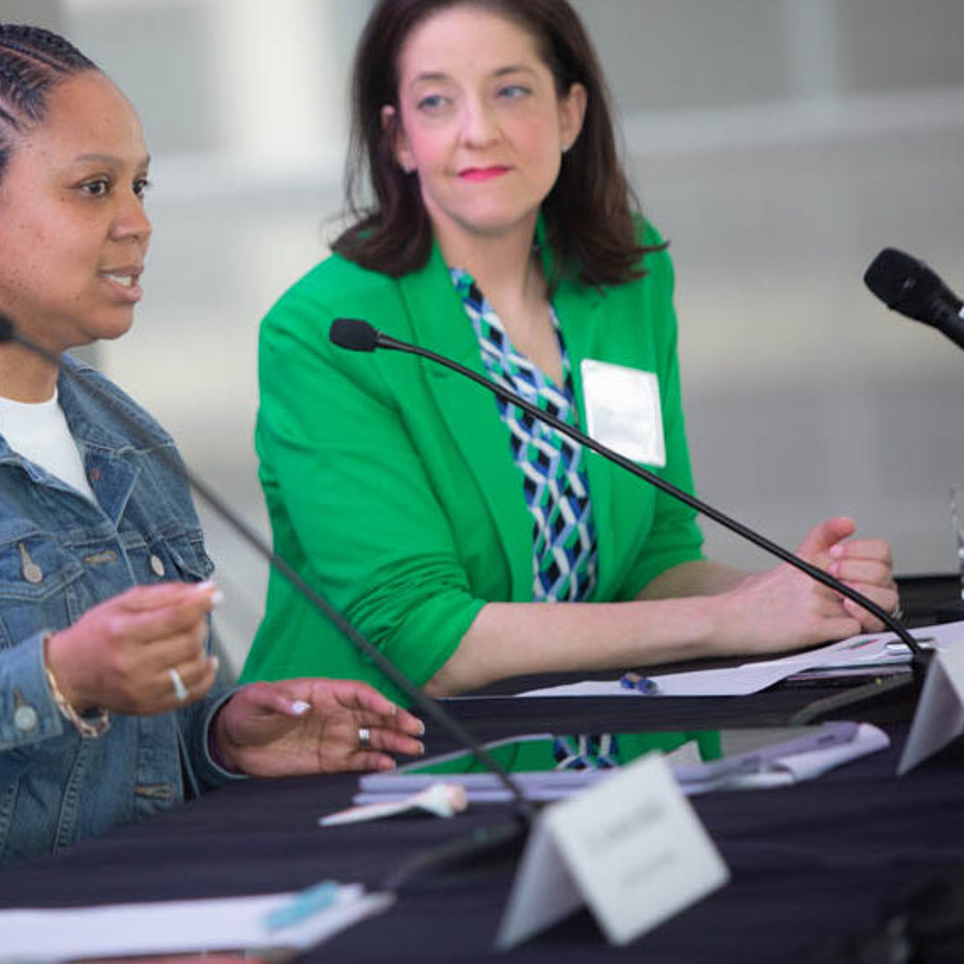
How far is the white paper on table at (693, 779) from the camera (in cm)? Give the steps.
Edge pixels: (357, 803), (888, 742)
Physical size across the line of sight: about 33.4 cm
Apparent size = sqrt((888 - 357)^2 + (803 - 742)^2) = 534 px
Focal length: about 7580 px
Distance = focal length * physical size / apparent size = 7580 * 33.4 / 534 = 474.1 cm
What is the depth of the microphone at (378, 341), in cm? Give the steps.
Edge pixels: (331, 322), (925, 651)
Physical size across the line of sight: about 44.6 cm
Apparent size = sqrt((925 - 331)^2 + (651 - 322)^2) = 679 px
Distance = focal length * physical size / apparent size = 7580 * 44.6 / 679 = 497.9 cm
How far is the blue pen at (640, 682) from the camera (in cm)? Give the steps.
Edge pixels: (617, 681), (658, 687)
Physical size across the line of sight: about 2.7 cm
Apparent size = sqrt((658 - 617)^2 + (687 - 681)^2) = 41 px
Distance = focal length * physical size / apparent size = 7580 * 2.7 / 41 = 499.2 cm
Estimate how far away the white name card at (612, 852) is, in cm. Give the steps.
Edge pixels: (495, 945), (708, 832)
Physical size across the line of sight: about 14.4 cm
Apparent size = sqrt((708 - 495)^2 + (945 - 832)^2) = 241 px
Distance = focal length * physical size / apparent size = 7580 * 14.4 / 241 = 452.9 cm
